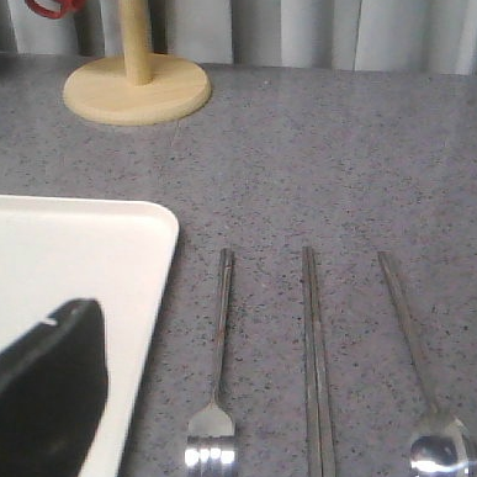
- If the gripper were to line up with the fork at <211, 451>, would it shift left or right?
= left
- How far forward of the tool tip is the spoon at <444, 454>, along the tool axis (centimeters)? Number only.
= 15.0
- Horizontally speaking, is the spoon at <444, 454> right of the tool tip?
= yes
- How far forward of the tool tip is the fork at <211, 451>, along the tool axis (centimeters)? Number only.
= 14.4
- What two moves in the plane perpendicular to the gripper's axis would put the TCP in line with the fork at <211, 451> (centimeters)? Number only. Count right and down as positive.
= (-4.3, 17.3)
